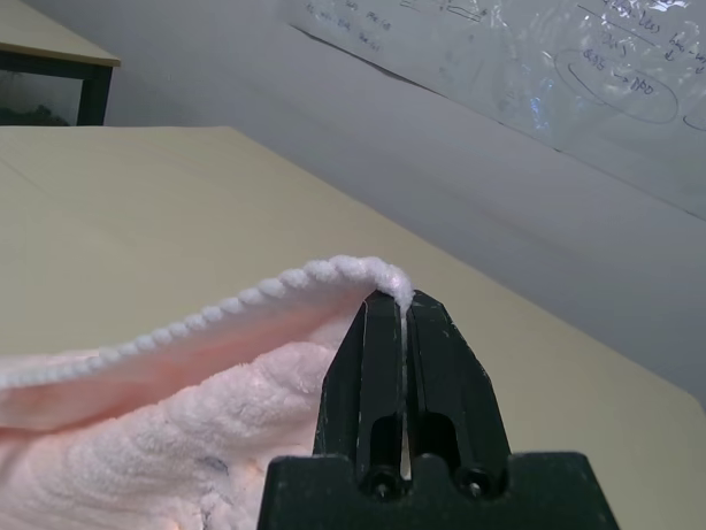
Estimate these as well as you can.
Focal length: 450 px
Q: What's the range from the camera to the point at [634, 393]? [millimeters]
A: 770 millimetres
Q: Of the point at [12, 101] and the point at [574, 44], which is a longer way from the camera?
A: The point at [12, 101]
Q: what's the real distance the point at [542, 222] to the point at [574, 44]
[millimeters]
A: 435 millimetres
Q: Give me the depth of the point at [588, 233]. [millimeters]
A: 1158 millimetres
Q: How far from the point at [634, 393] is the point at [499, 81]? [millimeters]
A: 807 millimetres
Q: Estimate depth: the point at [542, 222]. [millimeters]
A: 1198 millimetres
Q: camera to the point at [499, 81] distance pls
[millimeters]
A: 1167 millimetres
